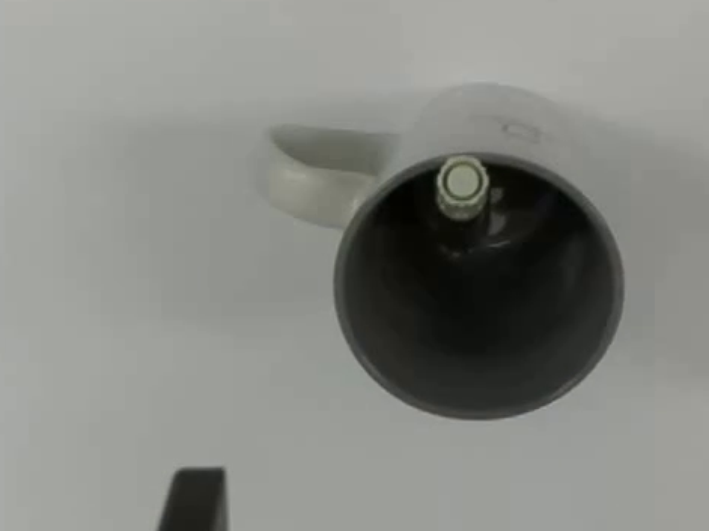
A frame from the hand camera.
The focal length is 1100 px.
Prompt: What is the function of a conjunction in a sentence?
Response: A conjunction joins words, phrases or clauses together.

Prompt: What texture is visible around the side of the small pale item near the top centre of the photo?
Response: Ridged or grooved

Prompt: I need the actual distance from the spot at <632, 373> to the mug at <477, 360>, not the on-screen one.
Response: 12.1 cm.

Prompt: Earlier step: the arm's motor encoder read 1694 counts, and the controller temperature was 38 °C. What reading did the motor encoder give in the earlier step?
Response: 1694 counts

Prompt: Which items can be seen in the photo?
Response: A mug, a pen-like object and a dark gripper finger

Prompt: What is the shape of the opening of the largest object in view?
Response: Round

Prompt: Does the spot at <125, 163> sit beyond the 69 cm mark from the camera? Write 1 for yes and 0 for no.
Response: 0

